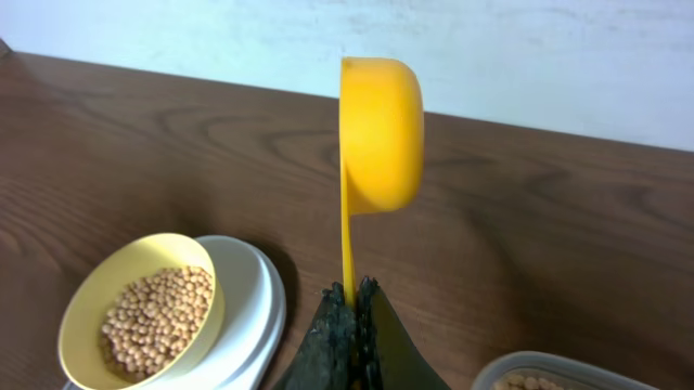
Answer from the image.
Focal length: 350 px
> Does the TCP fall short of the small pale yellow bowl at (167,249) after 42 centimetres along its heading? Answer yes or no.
no
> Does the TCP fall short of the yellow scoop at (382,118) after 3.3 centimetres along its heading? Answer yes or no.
yes
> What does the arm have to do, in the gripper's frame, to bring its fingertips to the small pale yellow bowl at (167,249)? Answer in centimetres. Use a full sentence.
The fingertips will meet the small pale yellow bowl at (167,249) after a gripper-frame move of 15 centimetres to the left, 10 centimetres down and 18 centimetres forward.
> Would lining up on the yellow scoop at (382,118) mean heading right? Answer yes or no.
yes
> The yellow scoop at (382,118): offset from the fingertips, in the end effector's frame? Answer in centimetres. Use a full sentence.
In gripper coordinates, the offset from the fingertips to the yellow scoop at (382,118) is 1 centimetre to the right, 4 centimetres up and 4 centimetres forward.
